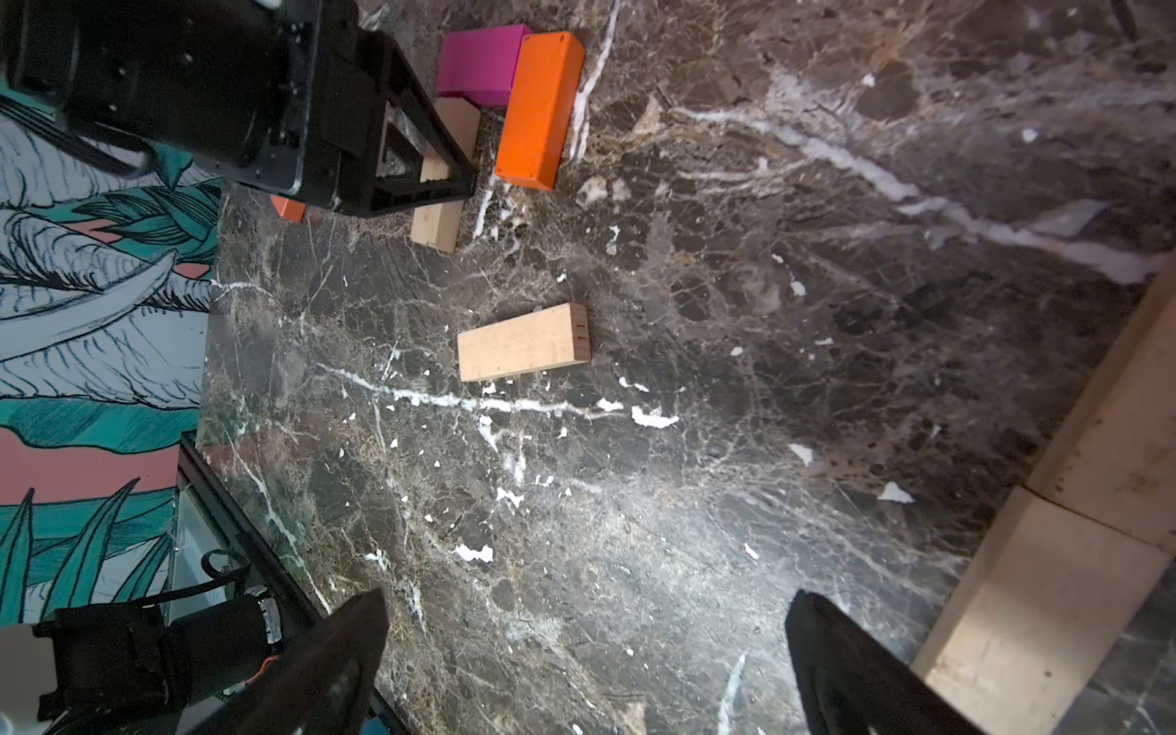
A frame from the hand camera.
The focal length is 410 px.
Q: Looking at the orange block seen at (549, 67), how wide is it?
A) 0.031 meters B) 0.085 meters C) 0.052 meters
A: A) 0.031 meters
